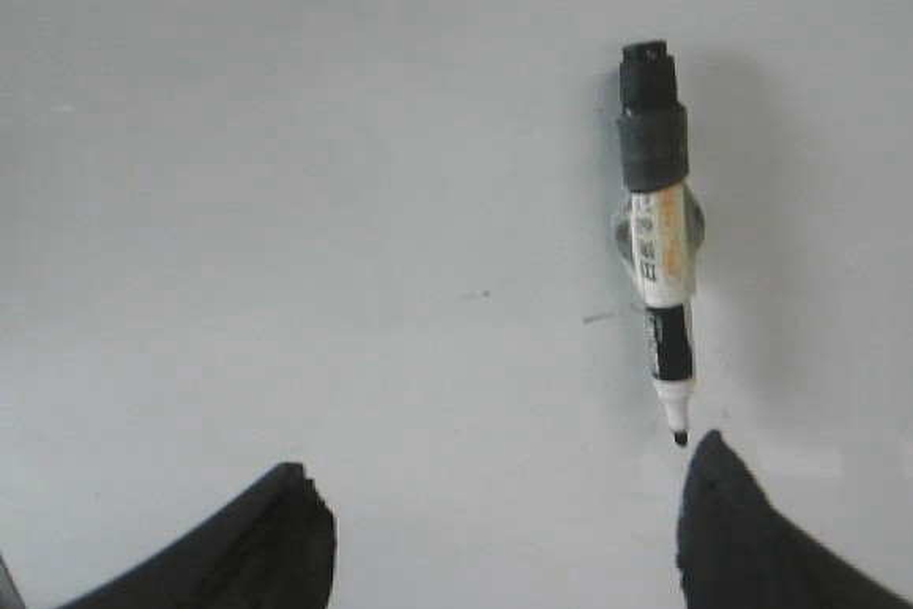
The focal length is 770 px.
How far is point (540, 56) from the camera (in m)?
0.240
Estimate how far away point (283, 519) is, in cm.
10.1
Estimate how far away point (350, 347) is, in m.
0.294
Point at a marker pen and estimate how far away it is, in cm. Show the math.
Pixel: (659, 229)
Edges: (659, 41), (659, 398)
Apparent size = 398 - 41 = 357 px
Physical size ≈ 11.4 cm
Depth = focal length * physical size / apparent size = 770 * 11.4 / 357 = 24.6 cm
